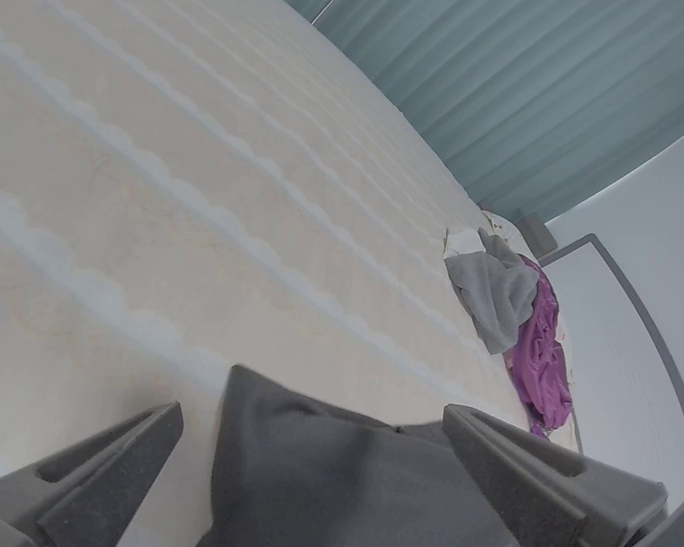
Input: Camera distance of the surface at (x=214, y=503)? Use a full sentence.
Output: The range from the camera to the surface at (x=214, y=503) is 8.4 centimetres.
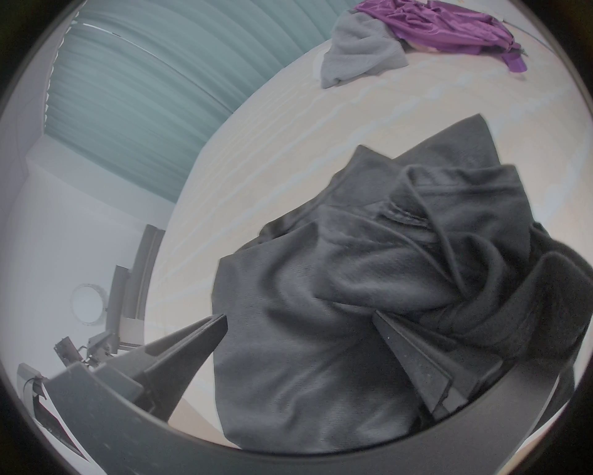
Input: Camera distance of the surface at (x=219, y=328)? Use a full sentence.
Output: The range from the camera to the surface at (x=219, y=328) is 7.9 centimetres.
